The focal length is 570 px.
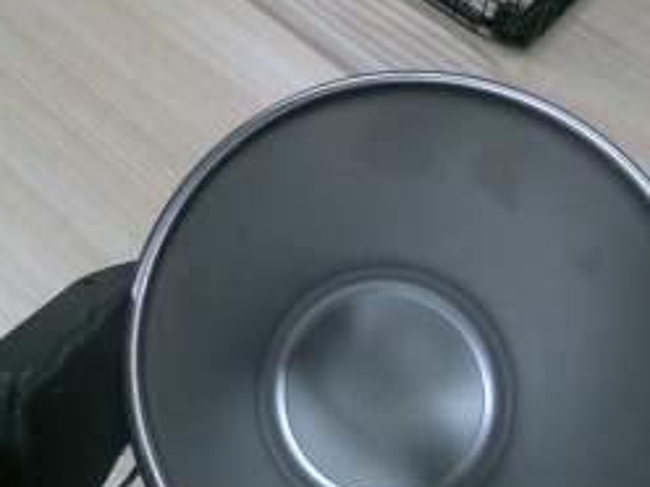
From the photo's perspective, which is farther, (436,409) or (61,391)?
(436,409)

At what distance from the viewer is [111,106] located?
0.226 meters

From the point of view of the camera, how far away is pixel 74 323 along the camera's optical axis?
0.227 ft

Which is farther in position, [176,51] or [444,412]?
[176,51]

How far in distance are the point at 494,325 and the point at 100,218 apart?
15.2 cm

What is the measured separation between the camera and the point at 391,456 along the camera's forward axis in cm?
10.6

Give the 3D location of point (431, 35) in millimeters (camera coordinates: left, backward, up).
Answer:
(-44, -233, 86)

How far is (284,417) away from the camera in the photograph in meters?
0.109

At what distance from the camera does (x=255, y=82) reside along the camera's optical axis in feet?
0.746

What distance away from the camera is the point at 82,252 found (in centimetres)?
20.3

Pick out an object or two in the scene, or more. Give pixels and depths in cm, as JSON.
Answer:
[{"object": "steel cup", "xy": [420, 325], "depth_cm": 11.5}]

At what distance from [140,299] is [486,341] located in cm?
6.5

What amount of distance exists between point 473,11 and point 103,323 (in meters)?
0.210

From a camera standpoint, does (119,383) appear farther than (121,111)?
No

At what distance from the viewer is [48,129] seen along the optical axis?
0.224 metres

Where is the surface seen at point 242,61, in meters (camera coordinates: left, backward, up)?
(0.033, -0.232, 0.073)

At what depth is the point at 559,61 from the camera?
0.739 ft

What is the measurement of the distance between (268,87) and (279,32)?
0.092ft
